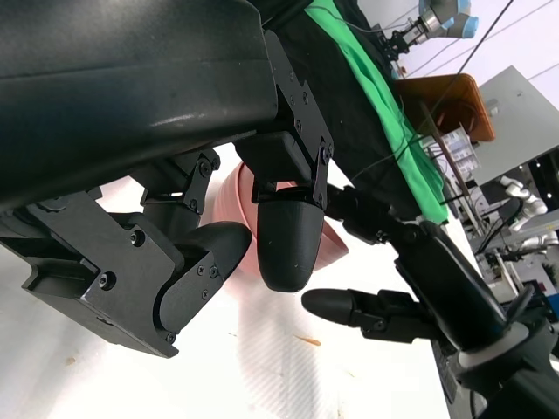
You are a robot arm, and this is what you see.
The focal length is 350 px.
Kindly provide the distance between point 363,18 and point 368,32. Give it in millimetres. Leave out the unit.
72

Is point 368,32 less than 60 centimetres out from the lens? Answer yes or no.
no

